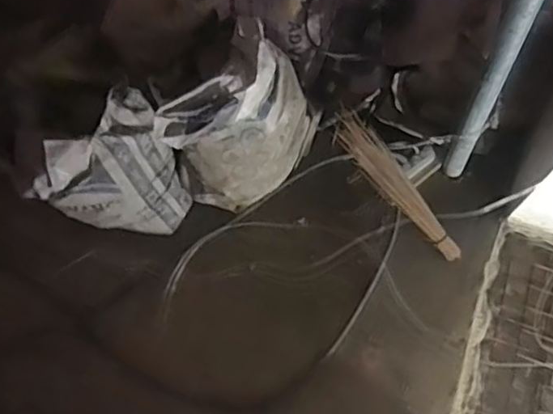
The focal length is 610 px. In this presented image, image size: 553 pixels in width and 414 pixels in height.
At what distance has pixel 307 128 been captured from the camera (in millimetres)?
1474

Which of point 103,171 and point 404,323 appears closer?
point 103,171

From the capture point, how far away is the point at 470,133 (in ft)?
4.366

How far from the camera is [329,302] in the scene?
1.468 metres

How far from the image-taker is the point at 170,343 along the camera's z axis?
4.858 feet

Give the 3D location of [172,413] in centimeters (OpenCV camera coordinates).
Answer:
(-23.3, 45.9, 142.9)

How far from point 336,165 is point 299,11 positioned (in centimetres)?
44.7

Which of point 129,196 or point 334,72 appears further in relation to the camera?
point 334,72

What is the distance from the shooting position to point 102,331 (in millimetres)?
1506

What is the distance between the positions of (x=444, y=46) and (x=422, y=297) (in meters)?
0.706

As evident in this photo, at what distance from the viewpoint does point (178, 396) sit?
4.747 ft

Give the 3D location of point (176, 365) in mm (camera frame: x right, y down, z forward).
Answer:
(-232, 364, 1465)

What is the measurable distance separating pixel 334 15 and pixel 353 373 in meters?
0.925

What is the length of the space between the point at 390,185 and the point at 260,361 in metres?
0.512

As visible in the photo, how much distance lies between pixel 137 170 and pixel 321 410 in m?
0.676

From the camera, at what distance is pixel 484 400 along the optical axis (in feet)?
4.693

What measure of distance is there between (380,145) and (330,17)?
43.9 cm

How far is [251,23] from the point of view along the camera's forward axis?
1.207m

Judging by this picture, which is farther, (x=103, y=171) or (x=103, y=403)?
(x=103, y=403)

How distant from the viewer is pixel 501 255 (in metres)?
1.485

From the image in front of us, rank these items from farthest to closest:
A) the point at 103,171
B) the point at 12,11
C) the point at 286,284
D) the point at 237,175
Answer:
the point at 12,11 → the point at 286,284 → the point at 237,175 → the point at 103,171

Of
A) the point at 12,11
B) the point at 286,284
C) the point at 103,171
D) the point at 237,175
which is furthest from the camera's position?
the point at 12,11

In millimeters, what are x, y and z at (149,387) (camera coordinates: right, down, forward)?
(-290, 409, 1453)
